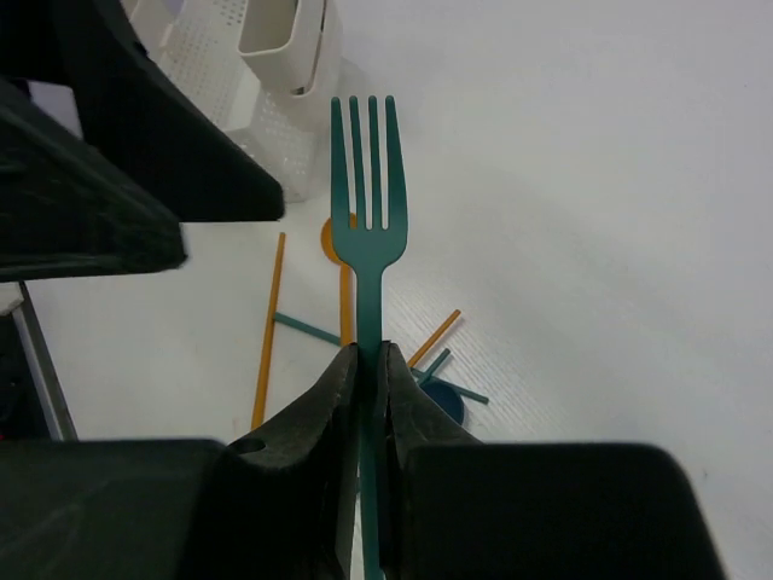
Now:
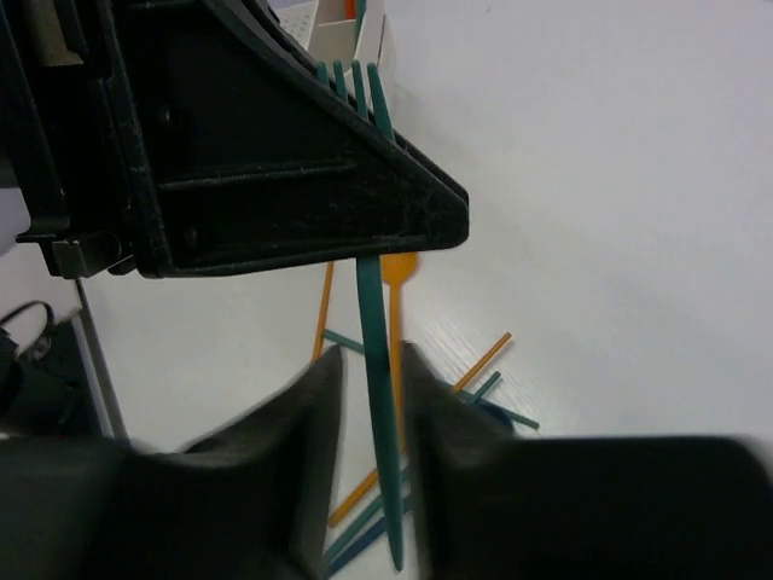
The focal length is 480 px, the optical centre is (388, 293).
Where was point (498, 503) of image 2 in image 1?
on the gripper
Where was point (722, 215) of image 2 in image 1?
[665, 185]
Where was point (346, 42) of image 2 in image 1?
[284, 13]
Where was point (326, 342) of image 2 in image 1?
[277, 325]
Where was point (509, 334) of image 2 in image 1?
[458, 311]
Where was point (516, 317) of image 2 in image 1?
[468, 292]
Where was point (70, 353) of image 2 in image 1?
[11, 348]
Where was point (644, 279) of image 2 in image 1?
[590, 251]
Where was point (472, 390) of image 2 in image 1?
[423, 368]
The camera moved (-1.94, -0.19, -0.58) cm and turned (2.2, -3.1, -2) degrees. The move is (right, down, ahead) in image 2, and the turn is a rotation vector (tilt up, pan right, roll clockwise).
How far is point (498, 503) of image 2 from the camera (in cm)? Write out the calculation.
In image 1: it moves with the camera, so can't triangulate
Depth ≈ 3.5 cm
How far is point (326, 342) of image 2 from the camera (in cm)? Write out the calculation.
In image 1: (277, 325)
Lens distortion: small
With the camera's turn undone = (277, 325) rotated by (-2.2, 3.1, 2) degrees = (302, 340)
Disparity in x = 302 − 326 = -24 px
Pixels from centre = 302 − 388 = -86 px
Depth = (focal length × move right − pixels from centre × move ahead) / disparity = (480 × (-1.94) − (-86) × (-0.58)) / (-24) = (-931.2 − 49.88) / (-24) = -981.08 / (-24) = 40.9 cm
